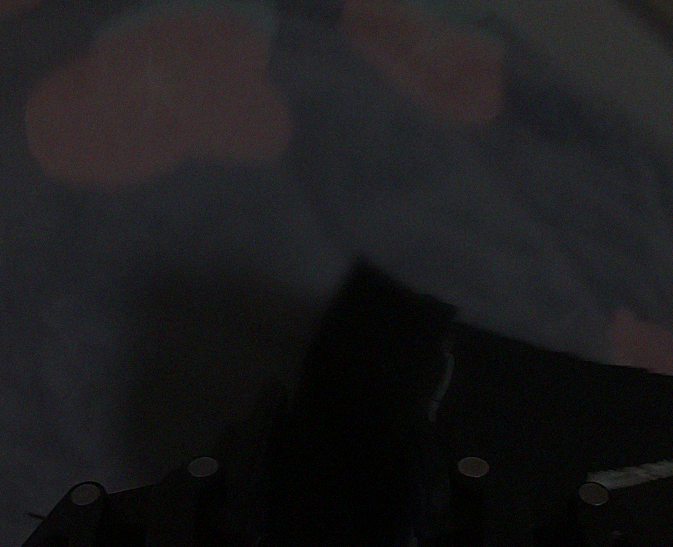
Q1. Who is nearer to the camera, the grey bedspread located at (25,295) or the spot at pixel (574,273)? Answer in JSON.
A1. {"estimate": "grey bedspread located at (25,295)"}

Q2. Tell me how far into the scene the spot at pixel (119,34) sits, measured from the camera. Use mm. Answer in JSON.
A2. {"estimate_mm": 325}

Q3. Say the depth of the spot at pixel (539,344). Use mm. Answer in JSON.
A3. {"estimate_mm": 305}

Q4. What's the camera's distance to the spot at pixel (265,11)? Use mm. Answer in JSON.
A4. {"estimate_mm": 392}

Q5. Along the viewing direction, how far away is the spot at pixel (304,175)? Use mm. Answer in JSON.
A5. {"estimate_mm": 312}

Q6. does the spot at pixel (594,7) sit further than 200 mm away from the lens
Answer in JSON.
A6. {"estimate": true}

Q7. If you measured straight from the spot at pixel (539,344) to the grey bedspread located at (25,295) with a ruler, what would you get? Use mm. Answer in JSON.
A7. {"estimate_mm": 391}

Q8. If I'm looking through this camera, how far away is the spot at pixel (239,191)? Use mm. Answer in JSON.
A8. {"estimate_mm": 289}

